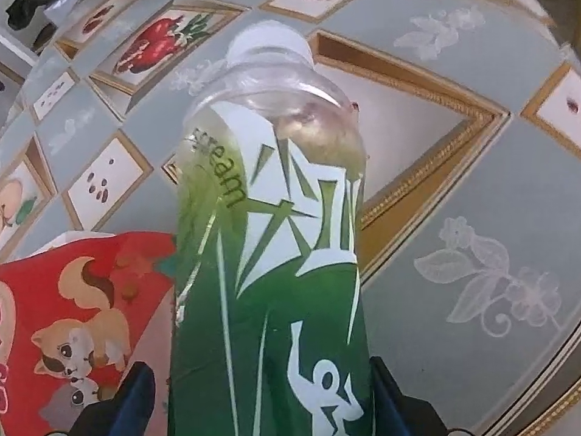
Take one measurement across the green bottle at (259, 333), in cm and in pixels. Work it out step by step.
Real size ≈ 5.2 cm
Opposite edges: (172, 333), (365, 333)
Apparent size = 365 − 172 = 193 px
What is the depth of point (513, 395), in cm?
10.3
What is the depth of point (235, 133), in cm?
10.2
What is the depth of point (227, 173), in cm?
10.0
